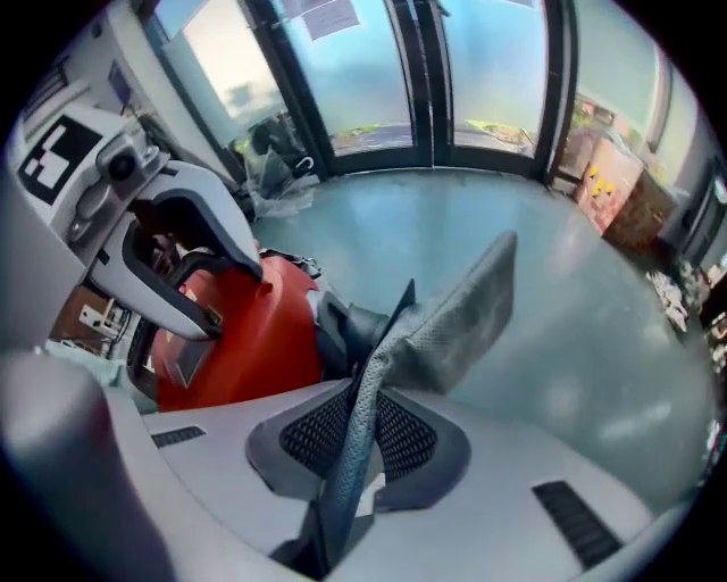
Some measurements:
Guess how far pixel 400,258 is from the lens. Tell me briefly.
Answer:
About 67.5 cm.
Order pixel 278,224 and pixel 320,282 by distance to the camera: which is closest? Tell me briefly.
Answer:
The nearer one is pixel 320,282.
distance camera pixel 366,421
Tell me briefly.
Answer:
Close to 9.1 cm.
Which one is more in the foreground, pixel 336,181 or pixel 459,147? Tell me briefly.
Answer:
Should be pixel 459,147.
